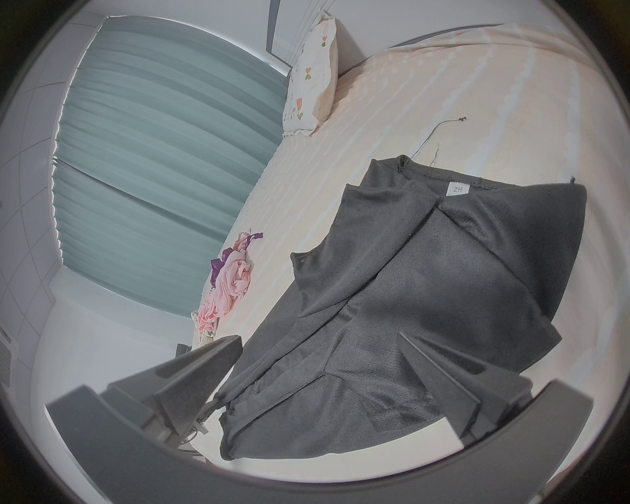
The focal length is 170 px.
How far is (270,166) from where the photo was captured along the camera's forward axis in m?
0.933

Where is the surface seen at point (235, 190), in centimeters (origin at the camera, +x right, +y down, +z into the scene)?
(-72.9, -56.5, 142.4)

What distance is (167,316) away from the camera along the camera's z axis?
6.502 ft

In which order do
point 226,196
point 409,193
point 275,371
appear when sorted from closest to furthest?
1. point 409,193
2. point 275,371
3. point 226,196

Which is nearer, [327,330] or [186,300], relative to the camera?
[327,330]

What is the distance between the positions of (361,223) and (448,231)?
0.086m

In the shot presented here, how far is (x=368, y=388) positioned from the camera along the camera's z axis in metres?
0.102

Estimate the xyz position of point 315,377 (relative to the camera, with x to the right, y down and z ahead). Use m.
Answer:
(0.001, 0.122, 0.143)

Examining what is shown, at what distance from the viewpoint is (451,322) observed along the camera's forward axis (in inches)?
3.21

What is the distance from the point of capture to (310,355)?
16.2cm

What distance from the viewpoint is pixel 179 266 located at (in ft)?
5.421

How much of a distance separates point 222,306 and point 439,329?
1.766 ft

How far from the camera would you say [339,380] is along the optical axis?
0.128 m

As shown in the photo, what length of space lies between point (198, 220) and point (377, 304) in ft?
6.000

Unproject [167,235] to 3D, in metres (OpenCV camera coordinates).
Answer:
(-1.524, -0.171, 1.411)

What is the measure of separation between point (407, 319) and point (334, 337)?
0.074 meters

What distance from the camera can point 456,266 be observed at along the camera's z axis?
0.301 ft

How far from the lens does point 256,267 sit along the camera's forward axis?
16.76 inches

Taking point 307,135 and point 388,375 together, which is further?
point 307,135

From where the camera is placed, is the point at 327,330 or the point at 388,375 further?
the point at 327,330

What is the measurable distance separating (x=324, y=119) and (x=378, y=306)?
1.840 feet

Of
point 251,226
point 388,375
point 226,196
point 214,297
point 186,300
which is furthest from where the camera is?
point 186,300

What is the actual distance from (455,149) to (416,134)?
6.6cm
